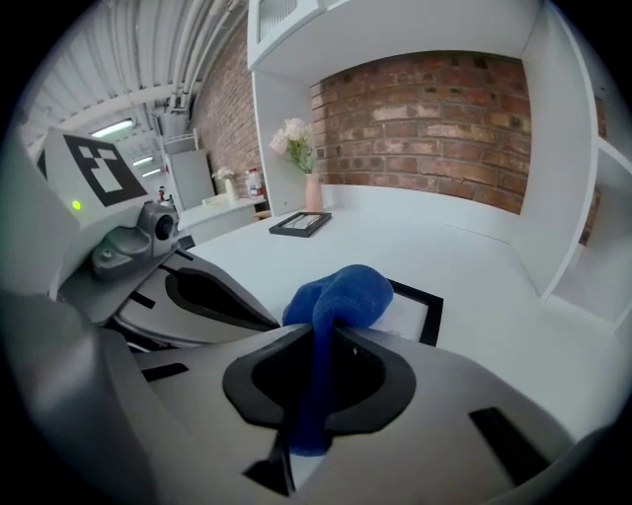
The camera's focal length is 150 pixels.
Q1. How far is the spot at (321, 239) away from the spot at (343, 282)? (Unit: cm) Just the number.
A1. 20.5

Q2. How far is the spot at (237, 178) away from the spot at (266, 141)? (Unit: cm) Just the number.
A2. 115.5

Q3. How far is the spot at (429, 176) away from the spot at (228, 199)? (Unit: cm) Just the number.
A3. 161.0

